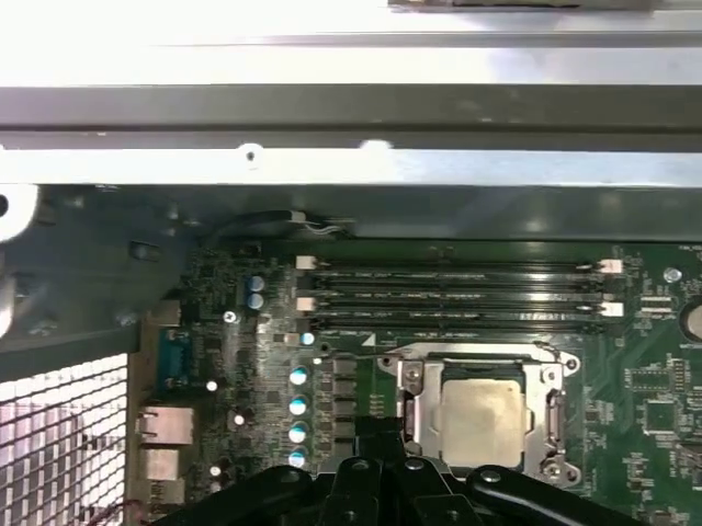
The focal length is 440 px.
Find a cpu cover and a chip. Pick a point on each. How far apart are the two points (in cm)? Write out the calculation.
Cpu cover: at (422, 378), depth ≈ 21.9 cm
Chip: at (484, 416), depth ≈ 21.4 cm
Gap in the image plane ≈ 3.4 cm
Depth gap = 21.9 - 21.4 = 0.5 cm
Total distance = √(gap in the image plane² + depth gap²) = √(3.4² + 0.5²) = 3.4 cm
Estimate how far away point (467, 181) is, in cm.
7.9
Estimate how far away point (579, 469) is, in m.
0.219
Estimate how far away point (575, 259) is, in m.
0.222
